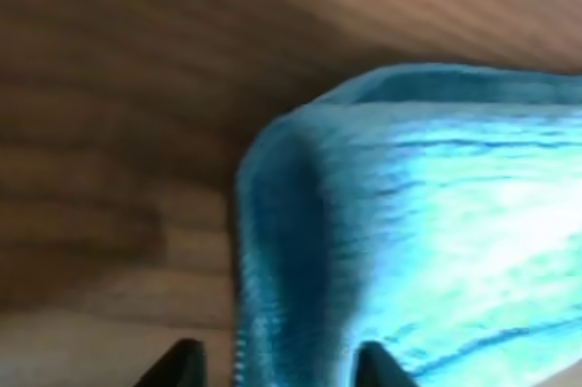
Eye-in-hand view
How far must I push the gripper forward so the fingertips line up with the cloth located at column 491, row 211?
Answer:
Close to 7 centimetres.
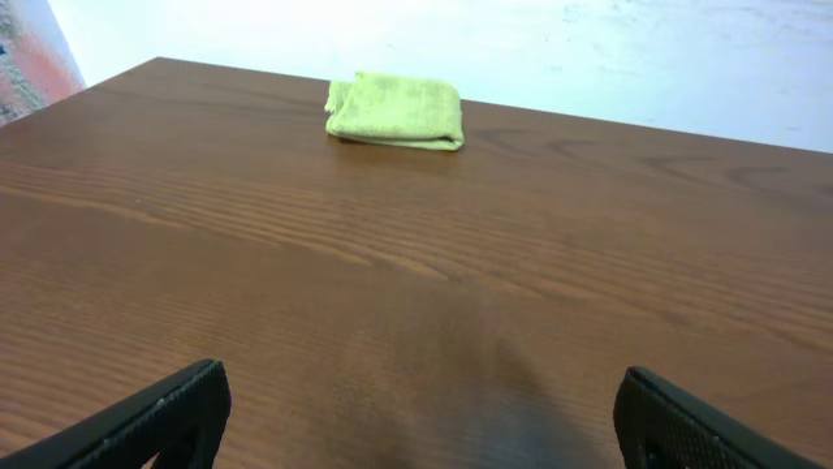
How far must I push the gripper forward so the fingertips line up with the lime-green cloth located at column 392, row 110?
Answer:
Close to 42 centimetres.
